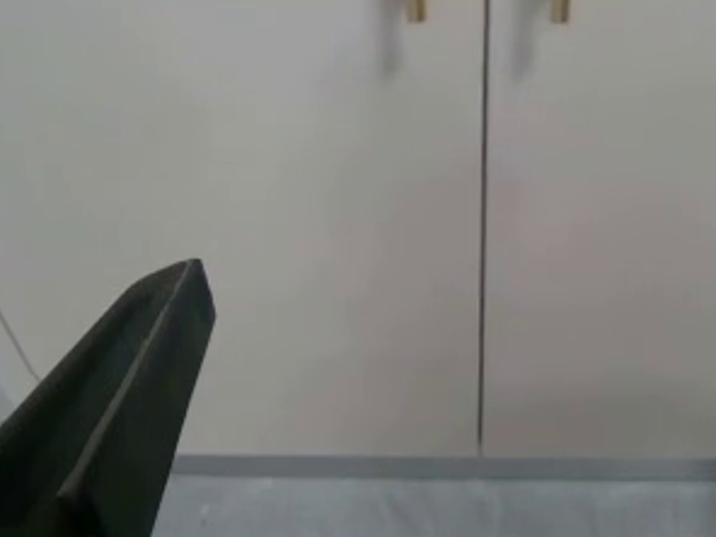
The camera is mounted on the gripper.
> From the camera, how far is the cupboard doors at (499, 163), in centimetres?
From where the picture was taken, the cupboard doors at (499, 163) is about 52.1 centimetres away.
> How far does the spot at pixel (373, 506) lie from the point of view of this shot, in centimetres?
The camera is separated from the spot at pixel (373, 506) by 81.8 centimetres.
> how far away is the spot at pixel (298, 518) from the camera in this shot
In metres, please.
The camera sees the spot at pixel (298, 518) at a depth of 0.815 metres.
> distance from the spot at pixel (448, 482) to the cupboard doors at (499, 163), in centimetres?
A straight line from the spot at pixel (448, 482) to the cupboard doors at (499, 163) would be 43.2 centimetres long.
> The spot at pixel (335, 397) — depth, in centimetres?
In this image, the depth of the spot at pixel (335, 397) is roughly 69.7 centimetres.
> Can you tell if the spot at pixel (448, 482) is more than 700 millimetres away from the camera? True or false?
True
